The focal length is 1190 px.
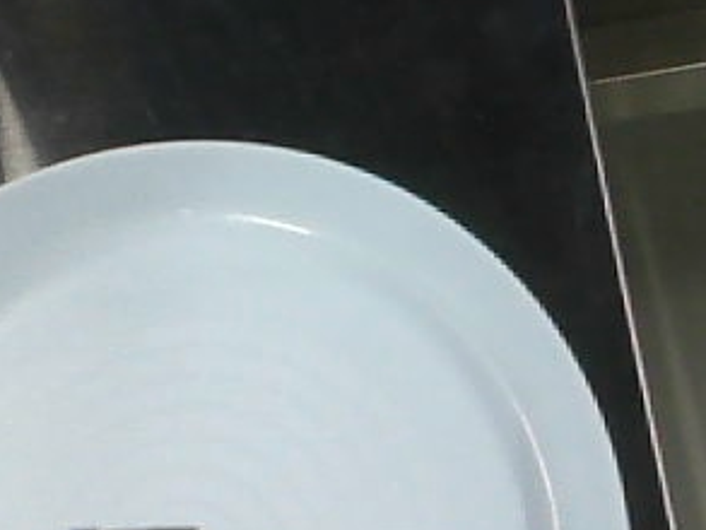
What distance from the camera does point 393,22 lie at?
0.978 feet

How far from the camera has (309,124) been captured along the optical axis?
0.291 m

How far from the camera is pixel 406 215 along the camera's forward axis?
0.832 ft

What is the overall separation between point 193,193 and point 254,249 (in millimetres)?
18

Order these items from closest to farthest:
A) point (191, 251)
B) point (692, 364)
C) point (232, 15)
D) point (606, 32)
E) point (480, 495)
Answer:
point (480, 495)
point (191, 251)
point (232, 15)
point (606, 32)
point (692, 364)

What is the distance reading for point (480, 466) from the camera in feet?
0.803

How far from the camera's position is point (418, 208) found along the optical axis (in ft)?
0.825

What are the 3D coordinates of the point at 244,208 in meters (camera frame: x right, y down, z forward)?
(-0.024, -0.013, 0.271)

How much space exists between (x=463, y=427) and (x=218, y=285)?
0.213 feet

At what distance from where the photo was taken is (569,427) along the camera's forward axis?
234 mm

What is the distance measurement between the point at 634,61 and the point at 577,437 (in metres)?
0.565

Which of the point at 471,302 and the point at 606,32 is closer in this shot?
the point at 471,302

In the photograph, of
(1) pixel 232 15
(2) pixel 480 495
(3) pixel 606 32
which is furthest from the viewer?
(3) pixel 606 32

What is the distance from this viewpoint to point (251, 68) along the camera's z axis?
0.301 metres

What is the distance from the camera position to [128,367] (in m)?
0.269

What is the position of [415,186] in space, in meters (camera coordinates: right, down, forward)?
(0.015, -0.018, 0.278)

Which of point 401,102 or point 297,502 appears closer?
point 297,502

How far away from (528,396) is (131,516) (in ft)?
0.288

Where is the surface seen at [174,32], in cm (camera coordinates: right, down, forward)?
(-4.4, -5.9, 31.0)

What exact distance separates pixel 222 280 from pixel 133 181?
29 mm

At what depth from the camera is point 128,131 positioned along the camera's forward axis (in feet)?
0.986

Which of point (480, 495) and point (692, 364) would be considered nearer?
point (480, 495)
